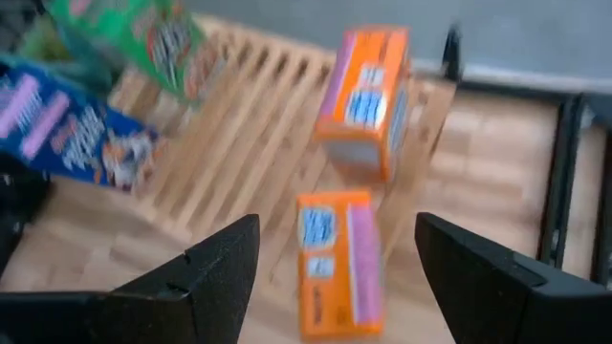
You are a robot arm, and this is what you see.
**up or down, tool frame, gripper line to the orange box at <338, 261>, how far
Answer in centimetres. Answer in JSON. Use signs: + is down.**
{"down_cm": 4.1}

**Where does the blue cereal box at <71, 137> sit laterally compared with the fingertips in centimetres? Answer in JSON. Positive means right.**
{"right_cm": -21.4}

**What's the along-axis gap between the gripper tips and the blue cereal box at <71, 137> in centimetres? Answer in JSON.**
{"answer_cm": 15.7}

**How far ahead of your fingertips is the orange box at <338, 261>, counting only the way the gripper faces in centimetres? Answer in JSON.**
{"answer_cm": 3.4}

